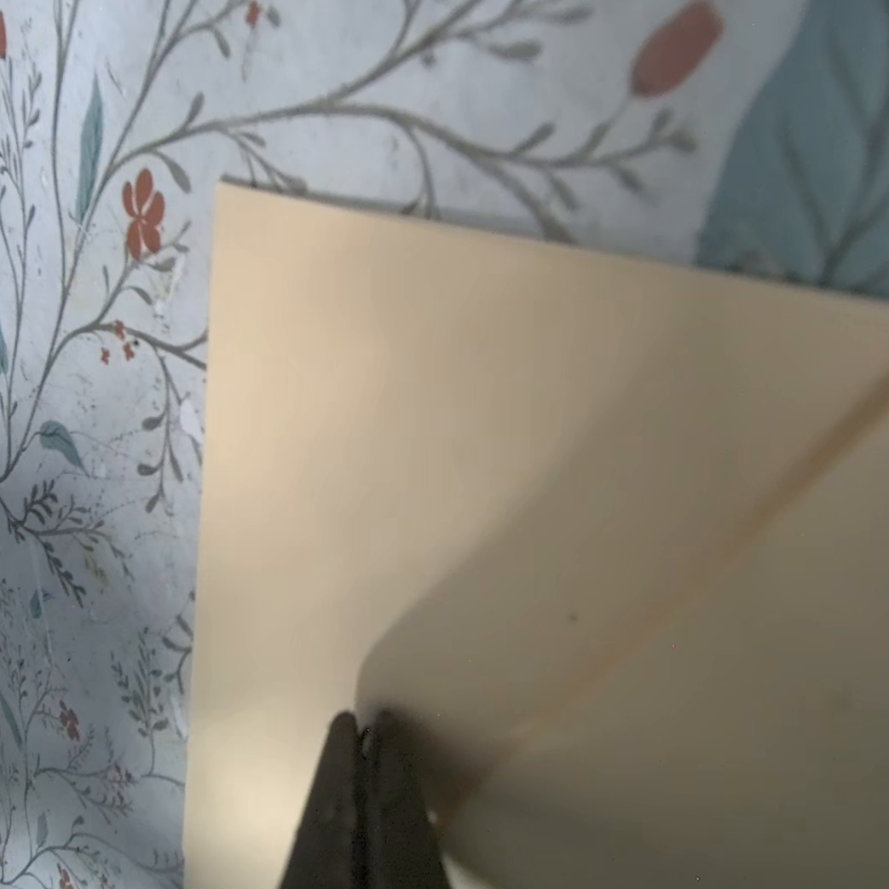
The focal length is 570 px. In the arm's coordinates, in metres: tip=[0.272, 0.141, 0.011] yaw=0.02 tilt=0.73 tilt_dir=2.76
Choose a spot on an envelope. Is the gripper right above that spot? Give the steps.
Envelope: at (741, 555)
Where the gripper would land: (375, 731)
Gap right in the picture ≈ 0.048 m
Gap up in the picture ≈ 0.044 m
Picture right, in the arm's axes = (cos(yaw), sin(yaw)) = (cos(0.02), sin(0.02)) = (1.000, 0.020)
Picture up, in the arm's axes = (-sin(yaw), cos(yaw)) = (-0.020, 1.000)
Move = gap right * picture right + gap up * picture up = 0.048 * (1.000, 0.020) + 0.044 * (-0.020, 1.000) = (0.047, 0.045) m
Target = tip + move = (0.272, 0.141) + (0.047, 0.045) = (0.319, 0.186) m
Distance to move = sqrt(0.047^2 + 0.045^2) = 0.065 m
Lined up (within 0.02 m)? 0.065 >= 0.02, so no
